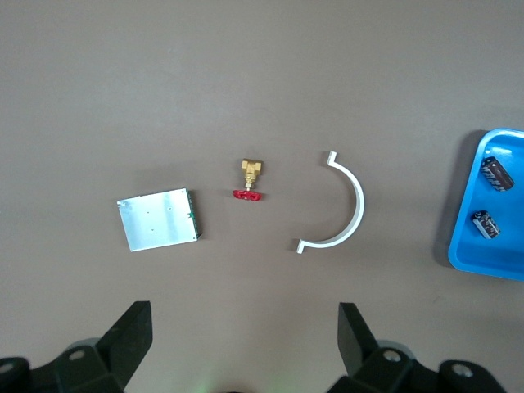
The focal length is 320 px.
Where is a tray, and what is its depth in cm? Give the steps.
Pixel: (497, 257)
Edges: (485, 134), (485, 274)
Size in pixels = 274 - 134 = 140 px
Physical size ~ 25.8 cm
Depth = focal length * physical size / size in pixels = 320 * 25.8 / 140 = 59.0 cm
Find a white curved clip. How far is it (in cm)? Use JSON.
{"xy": [352, 227], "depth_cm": 58.2}
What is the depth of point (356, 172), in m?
0.588
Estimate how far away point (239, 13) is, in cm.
54.5
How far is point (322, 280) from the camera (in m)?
0.628
